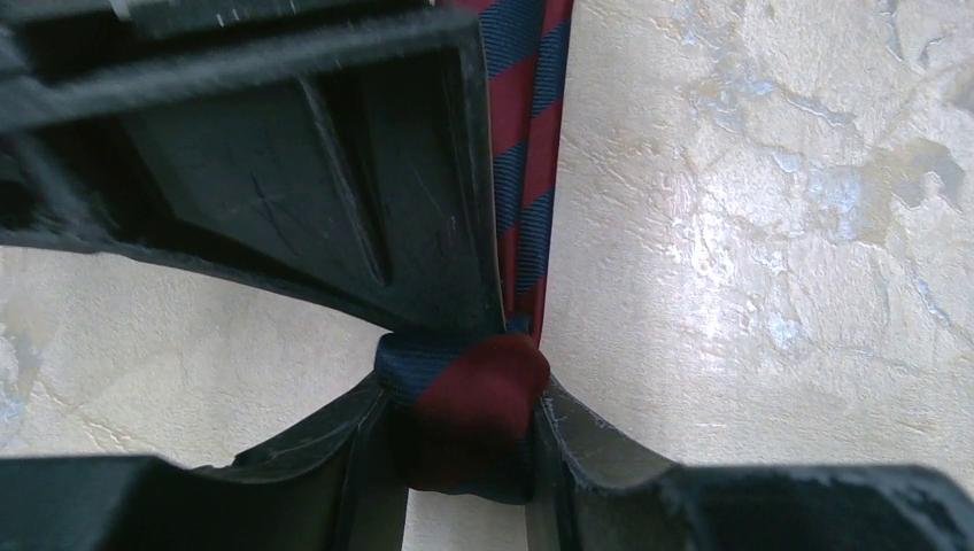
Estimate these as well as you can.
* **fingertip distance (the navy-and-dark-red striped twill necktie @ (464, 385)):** 0.037 metres
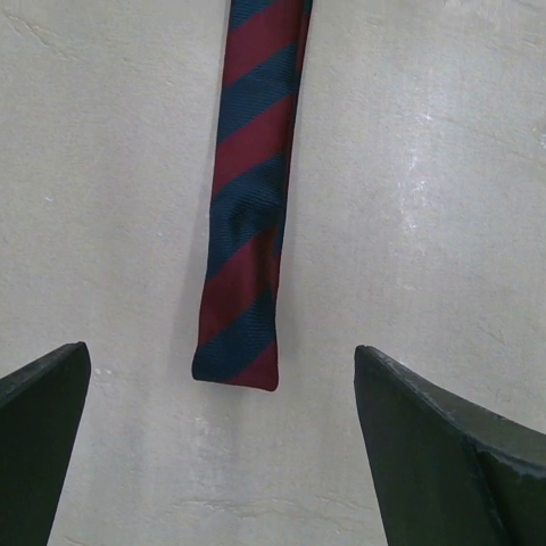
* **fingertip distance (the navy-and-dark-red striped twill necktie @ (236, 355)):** 0.055 metres
